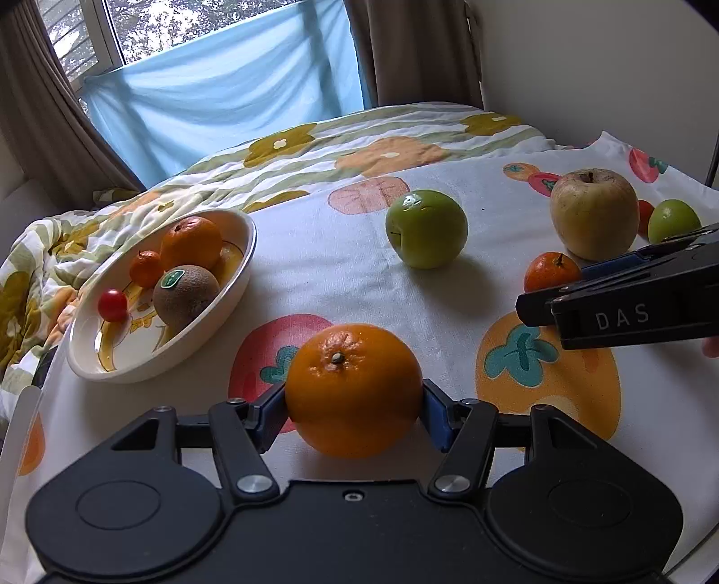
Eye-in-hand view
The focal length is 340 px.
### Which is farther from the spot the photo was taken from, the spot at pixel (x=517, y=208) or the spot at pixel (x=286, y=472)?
spot at pixel (x=517, y=208)

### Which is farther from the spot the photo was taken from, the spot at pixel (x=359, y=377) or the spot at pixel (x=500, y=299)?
spot at pixel (x=500, y=299)

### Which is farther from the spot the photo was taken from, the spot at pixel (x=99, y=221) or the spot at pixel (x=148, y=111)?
spot at pixel (x=148, y=111)

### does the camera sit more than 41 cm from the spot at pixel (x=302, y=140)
Yep

